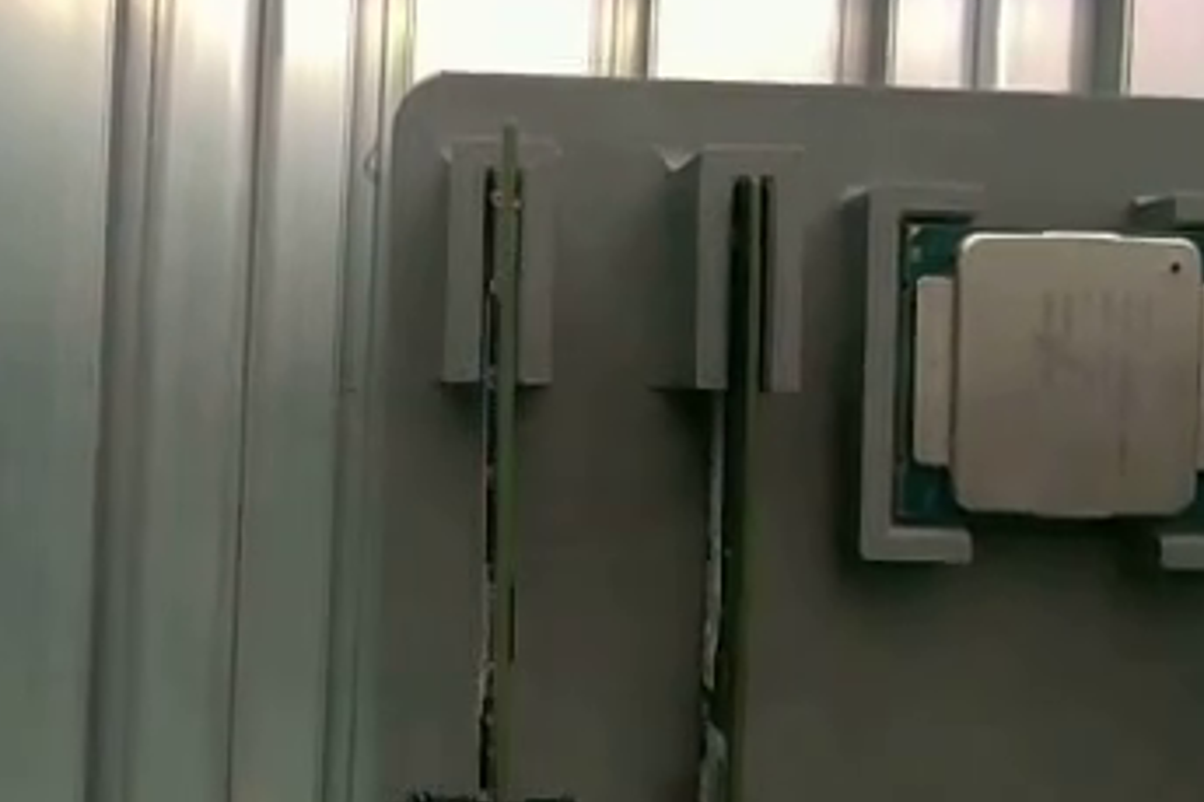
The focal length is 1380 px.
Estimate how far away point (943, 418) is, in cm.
21.0
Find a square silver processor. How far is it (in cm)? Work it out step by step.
Location: (1076, 390)
Endpoints: (1064, 236), (1064, 516)
Apparent size = 516 - 236 = 280 px
Actual size ~ 4.3 cm
Depth = focal length * actual size / apparent size = 1380 * 4.3 / 280 = 21.2 cm
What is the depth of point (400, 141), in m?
0.224
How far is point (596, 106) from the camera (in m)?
0.223
